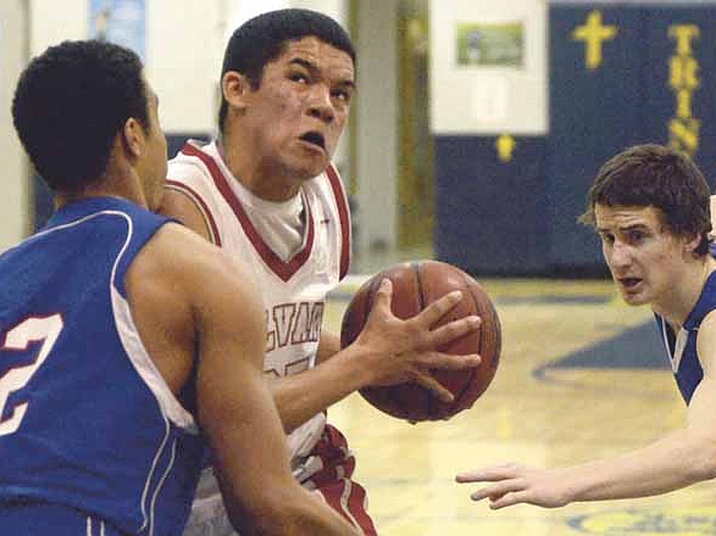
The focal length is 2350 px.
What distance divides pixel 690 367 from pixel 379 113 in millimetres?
19774

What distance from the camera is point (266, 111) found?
14.2ft

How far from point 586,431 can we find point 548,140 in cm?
948

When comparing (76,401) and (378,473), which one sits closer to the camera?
(76,401)

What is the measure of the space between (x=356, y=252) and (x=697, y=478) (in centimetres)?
1786

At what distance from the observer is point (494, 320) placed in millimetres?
4348

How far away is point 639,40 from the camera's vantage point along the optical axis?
18.4m

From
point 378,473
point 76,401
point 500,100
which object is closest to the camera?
point 76,401

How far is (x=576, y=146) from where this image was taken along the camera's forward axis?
18.6m

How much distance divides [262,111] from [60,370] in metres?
1.28

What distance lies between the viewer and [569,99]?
61.2ft

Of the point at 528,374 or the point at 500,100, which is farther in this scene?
the point at 500,100

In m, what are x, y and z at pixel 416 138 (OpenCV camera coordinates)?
(0.64, -1.42, 25.60)

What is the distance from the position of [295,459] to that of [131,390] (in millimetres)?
1402

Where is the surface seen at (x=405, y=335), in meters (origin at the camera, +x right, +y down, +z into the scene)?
(0.08, 0.11, 3.89)

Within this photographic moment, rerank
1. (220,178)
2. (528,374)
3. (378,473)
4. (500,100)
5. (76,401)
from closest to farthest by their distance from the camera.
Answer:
(76,401), (220,178), (378,473), (528,374), (500,100)

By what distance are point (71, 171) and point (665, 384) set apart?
8212mm

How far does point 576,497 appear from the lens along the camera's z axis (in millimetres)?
3858

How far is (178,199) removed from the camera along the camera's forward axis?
4.21m

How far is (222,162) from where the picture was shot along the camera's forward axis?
440cm

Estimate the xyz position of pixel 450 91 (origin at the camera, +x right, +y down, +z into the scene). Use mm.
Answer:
(749, -1424, 18958)

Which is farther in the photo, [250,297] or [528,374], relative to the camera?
[528,374]

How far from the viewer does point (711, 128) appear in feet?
60.6
